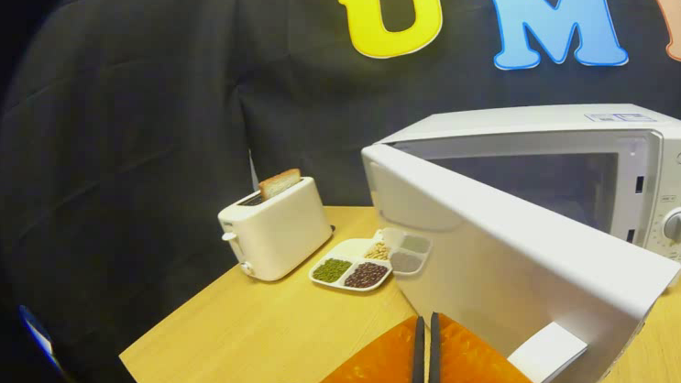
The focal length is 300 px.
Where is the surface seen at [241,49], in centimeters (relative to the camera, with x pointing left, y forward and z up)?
(38.6, 90.5, 54.9)

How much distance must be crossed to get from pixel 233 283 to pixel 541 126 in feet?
2.056

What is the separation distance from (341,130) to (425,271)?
2.205ft

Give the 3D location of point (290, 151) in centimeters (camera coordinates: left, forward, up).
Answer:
(16.8, 96.1, 14.5)

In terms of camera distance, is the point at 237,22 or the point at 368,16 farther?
the point at 237,22

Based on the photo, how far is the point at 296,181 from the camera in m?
0.630

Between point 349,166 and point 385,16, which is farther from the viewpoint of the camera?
point 349,166

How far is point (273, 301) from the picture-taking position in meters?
0.494

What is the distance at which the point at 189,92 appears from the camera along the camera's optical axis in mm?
826

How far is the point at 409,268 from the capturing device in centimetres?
30.7

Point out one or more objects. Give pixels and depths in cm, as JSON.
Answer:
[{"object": "tray", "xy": [367, 268], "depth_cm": 51.5}]

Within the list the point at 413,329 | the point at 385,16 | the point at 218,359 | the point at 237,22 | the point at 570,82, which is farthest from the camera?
the point at 237,22

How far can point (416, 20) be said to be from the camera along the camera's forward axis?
2.120 ft

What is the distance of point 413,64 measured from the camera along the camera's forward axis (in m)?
0.695

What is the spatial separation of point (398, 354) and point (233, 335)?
427 mm

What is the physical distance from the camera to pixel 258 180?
42.01 inches

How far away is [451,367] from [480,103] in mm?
708

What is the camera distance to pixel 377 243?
1.946ft
